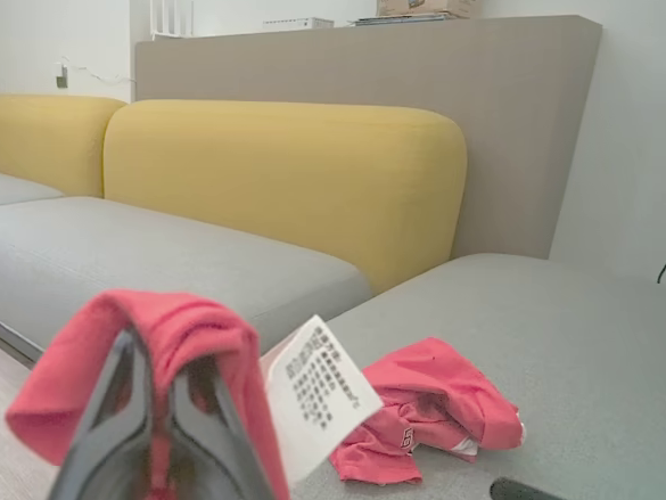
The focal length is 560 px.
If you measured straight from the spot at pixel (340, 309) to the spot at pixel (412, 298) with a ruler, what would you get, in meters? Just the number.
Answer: 0.20
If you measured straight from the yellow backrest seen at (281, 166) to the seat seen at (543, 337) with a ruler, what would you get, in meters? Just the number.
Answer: 0.76
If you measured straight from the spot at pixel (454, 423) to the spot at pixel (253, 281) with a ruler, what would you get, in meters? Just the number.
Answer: 0.57
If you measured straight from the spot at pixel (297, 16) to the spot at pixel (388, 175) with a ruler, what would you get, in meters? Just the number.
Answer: 1.02
